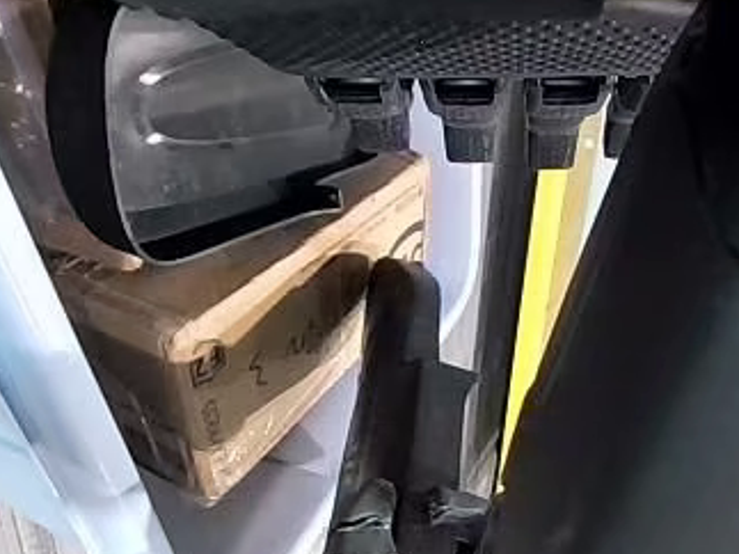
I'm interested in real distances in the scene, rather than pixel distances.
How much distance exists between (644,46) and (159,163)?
340mm

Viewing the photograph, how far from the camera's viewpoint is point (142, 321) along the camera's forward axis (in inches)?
15.95

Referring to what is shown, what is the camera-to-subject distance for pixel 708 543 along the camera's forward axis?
67 mm

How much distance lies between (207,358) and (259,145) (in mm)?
128

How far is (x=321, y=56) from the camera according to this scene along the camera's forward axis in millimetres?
99

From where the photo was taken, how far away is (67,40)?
0.345m

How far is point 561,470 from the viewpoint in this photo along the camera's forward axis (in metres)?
0.075

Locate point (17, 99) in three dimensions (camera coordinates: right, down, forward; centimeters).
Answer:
(-16.0, -8.3, 35.8)

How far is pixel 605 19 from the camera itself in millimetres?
76

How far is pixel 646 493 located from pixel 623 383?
0.040 ft

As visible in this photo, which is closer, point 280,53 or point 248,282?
point 280,53

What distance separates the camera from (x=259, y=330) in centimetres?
45.7

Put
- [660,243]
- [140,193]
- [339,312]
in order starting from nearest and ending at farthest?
[660,243], [140,193], [339,312]

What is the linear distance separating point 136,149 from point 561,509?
1.128 feet

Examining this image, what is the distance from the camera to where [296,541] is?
0.483 metres

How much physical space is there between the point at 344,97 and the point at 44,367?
181mm

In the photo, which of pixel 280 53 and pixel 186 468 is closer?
pixel 280 53

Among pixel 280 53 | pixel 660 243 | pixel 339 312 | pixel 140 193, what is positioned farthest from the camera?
pixel 339 312

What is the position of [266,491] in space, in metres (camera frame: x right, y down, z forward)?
(-0.064, 0.142, 0.501)

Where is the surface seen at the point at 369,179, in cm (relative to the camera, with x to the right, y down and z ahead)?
(0.0, -7.0, 51.7)

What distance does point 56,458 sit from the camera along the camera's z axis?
1.007ft

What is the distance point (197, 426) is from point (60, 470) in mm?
133
